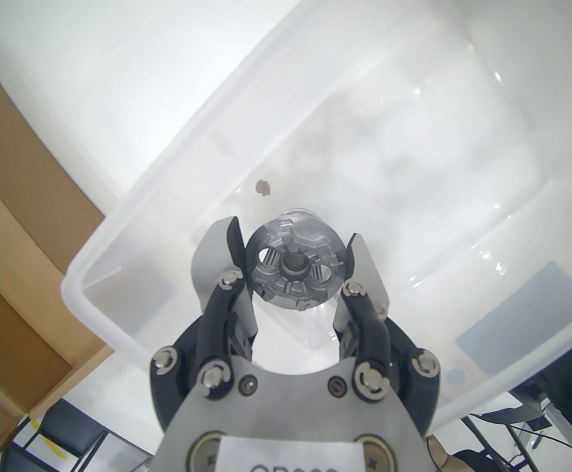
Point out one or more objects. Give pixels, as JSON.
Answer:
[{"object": "clear plastic bin", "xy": [133, 193]}]

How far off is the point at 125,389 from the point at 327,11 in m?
0.435

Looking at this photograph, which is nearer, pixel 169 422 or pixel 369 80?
pixel 169 422

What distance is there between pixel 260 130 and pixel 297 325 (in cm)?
17.8

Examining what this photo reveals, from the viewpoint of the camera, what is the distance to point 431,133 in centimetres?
15.0

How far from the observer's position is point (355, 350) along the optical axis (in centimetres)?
7.4

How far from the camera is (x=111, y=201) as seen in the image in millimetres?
179

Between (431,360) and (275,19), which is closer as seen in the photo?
(431,360)

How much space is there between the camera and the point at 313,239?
0.369 ft

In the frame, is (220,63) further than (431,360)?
Yes

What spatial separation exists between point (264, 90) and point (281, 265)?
12.2cm

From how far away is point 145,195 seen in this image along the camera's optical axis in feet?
0.578

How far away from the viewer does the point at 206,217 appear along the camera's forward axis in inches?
7.17

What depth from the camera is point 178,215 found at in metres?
0.182

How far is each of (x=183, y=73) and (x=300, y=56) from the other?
3.25 inches

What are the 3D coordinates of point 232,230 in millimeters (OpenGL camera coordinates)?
(-25, 4, -114)

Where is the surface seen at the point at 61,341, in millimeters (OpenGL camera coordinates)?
(-267, -128, -241)

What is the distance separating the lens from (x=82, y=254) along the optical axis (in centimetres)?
14.4
